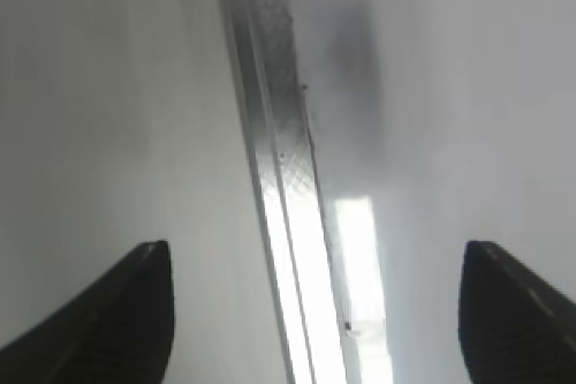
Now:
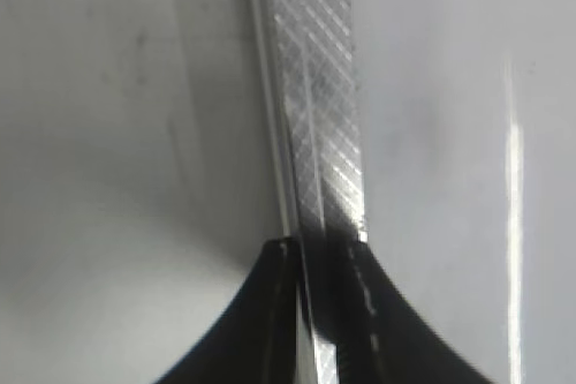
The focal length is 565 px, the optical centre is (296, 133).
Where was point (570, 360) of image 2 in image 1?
[493, 145]
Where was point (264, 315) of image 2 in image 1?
on the gripper
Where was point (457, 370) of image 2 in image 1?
on the gripper
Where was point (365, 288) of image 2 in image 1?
on the gripper
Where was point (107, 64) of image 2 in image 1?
out of view
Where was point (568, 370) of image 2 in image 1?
[492, 157]
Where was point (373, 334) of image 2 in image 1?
on the gripper
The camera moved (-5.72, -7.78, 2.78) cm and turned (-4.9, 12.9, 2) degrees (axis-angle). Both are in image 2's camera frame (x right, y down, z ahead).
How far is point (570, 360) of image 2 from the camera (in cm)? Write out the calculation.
Match in image 1: (493, 145)
Lens distortion: small
Without the rotation = (493, 145) rotated by (4.9, -12.9, -2) degrees = (358, 93)
Shift in y = 93 - 360 = -267 px
Pixels from centre = 93 - 133 = -40 px
Depth = (focal length * move down - pixels from centre * move ahead) / shift = (565 * (-7.78) - (-40) * 2.78) / (-267) = (-4395.7 - (-111.2)) / (-267) = -4284.5 / (-267) = 16.0 cm
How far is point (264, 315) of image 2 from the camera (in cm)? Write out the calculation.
Match in image 1: it moves with the camera, so can't triangulate
Depth by eye ≈ 8.7 cm
